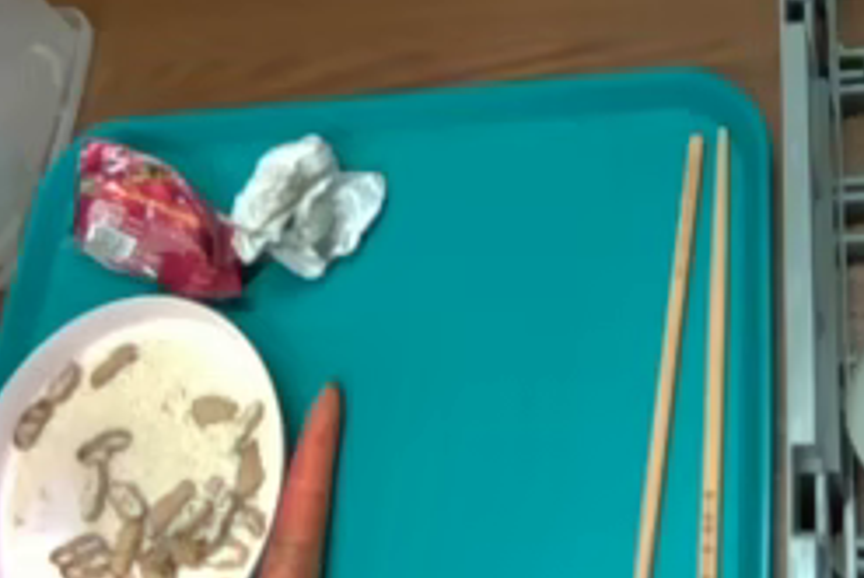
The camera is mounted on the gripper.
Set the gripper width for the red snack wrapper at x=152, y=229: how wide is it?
5.6 centimetres
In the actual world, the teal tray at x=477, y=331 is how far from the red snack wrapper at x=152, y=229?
19.4 centimetres
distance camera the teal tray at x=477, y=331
53.3 centimetres
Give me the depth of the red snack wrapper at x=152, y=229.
60.8 centimetres
